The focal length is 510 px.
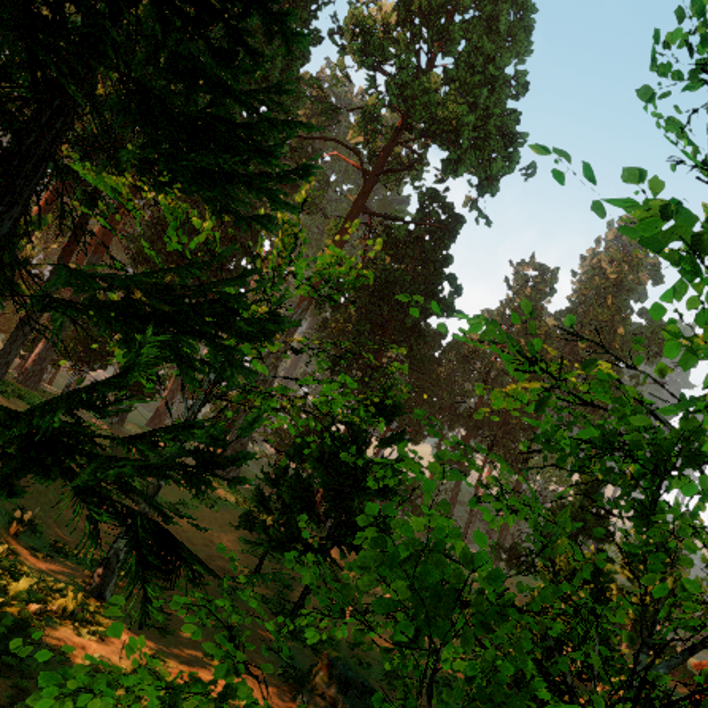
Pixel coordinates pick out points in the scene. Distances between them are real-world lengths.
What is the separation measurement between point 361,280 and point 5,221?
9434 millimetres

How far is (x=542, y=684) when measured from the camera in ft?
9.51

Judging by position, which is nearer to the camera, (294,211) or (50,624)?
(294,211)

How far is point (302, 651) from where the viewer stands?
50.7ft

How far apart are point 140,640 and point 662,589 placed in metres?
3.65

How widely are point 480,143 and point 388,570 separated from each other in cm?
3677

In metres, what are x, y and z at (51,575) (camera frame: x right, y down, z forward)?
(-7.73, 5.78, 13.53)

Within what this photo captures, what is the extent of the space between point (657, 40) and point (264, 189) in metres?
4.88

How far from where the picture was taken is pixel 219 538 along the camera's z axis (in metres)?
24.8

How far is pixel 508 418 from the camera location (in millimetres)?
57726

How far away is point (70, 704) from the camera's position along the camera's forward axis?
2388 millimetres

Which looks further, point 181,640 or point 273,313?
point 181,640

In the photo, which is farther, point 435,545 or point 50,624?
point 50,624

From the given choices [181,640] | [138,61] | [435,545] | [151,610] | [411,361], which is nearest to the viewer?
[435,545]

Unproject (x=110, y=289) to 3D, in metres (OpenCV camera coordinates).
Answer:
(-3.35, -0.86, 7.51)

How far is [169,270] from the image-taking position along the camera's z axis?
724 cm

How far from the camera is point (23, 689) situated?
8376mm

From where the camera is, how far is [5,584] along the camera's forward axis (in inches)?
420

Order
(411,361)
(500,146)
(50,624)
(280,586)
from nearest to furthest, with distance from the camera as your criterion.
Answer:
(50,624), (280,586), (500,146), (411,361)

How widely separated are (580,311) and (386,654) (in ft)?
233

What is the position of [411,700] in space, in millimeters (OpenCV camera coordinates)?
(330, 1938, 2684)

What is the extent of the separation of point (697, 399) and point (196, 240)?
14.0 meters

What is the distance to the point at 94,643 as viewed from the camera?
10.4 metres
